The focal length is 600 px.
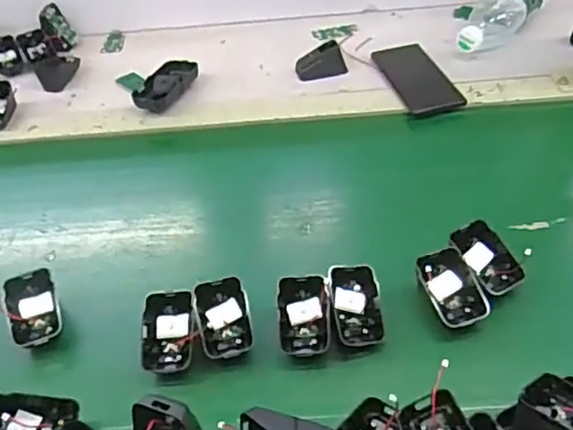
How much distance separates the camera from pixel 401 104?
76.4cm

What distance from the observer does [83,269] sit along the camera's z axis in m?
0.608

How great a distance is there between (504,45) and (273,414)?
0.647m

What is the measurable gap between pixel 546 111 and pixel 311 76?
1.008ft

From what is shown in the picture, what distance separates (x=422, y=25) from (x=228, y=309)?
23.82 inches

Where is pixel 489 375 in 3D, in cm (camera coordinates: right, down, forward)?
(16.7, 13.2, 49.0)

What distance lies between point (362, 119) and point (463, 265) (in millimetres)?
293

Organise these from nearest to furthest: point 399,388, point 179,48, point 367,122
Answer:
point 399,388 < point 367,122 < point 179,48

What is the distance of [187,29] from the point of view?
3.220 ft

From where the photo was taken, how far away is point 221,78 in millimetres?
847

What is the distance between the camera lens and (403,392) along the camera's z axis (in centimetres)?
48.4

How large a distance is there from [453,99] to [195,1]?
47.6cm

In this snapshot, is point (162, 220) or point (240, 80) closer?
point (162, 220)

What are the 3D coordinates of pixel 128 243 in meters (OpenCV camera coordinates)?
(-0.166, 0.030, 0.626)

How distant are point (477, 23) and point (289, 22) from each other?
0.965ft

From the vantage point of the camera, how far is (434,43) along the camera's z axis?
34.26 inches

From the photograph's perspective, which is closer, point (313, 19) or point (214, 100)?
point (214, 100)

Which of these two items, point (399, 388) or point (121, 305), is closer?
point (399, 388)

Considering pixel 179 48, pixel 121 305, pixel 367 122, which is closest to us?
pixel 121 305

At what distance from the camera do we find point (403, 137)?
2.456 ft

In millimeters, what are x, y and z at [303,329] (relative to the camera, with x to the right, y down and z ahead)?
(15, 99, 512)

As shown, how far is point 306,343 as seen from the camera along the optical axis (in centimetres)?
50.9

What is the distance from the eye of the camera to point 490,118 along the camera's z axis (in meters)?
0.721
